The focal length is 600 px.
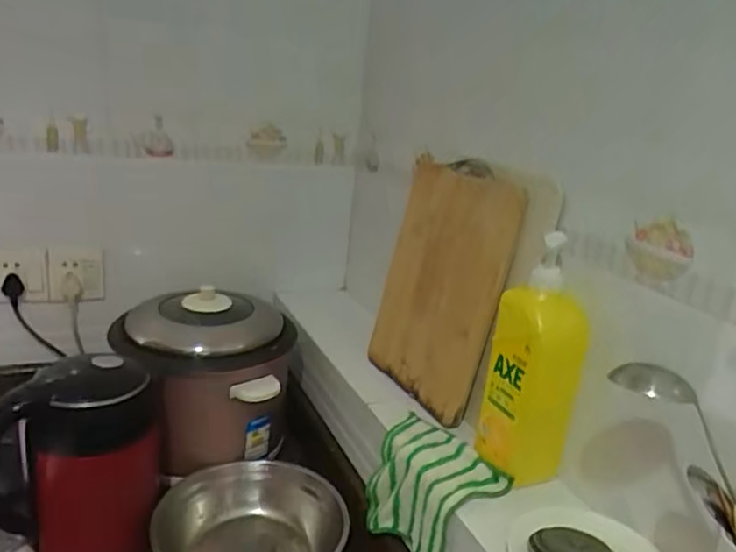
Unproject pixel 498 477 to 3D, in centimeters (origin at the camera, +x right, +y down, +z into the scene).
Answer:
(14.5, 22.5, 66.9)

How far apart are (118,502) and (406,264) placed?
527 mm

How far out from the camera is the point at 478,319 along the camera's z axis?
0.737 meters

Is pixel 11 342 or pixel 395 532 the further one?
pixel 11 342

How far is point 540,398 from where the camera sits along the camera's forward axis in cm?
65.3

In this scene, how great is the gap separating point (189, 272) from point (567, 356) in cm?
79.8

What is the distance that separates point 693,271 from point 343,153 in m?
0.700

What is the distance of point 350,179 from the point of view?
3.793ft

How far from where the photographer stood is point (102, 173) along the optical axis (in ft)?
3.182

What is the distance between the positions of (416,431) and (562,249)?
0.286 metres

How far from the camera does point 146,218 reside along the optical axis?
1.086m

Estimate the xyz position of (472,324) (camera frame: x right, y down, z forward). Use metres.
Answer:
(0.130, 0.060, 0.744)

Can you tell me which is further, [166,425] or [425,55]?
[425,55]

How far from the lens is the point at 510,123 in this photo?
0.686m

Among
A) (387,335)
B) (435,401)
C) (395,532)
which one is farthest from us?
(387,335)

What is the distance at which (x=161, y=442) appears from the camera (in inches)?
33.05

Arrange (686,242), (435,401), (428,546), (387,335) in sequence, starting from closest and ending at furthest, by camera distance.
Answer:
(686,242) < (428,546) < (435,401) < (387,335)

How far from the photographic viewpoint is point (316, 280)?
3.961 feet

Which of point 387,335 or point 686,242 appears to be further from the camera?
point 387,335

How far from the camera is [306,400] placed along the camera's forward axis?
100.1cm

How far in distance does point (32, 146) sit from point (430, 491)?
2.652 feet

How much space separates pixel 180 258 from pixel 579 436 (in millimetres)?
813

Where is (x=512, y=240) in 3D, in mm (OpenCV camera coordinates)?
(170, -42, 708)
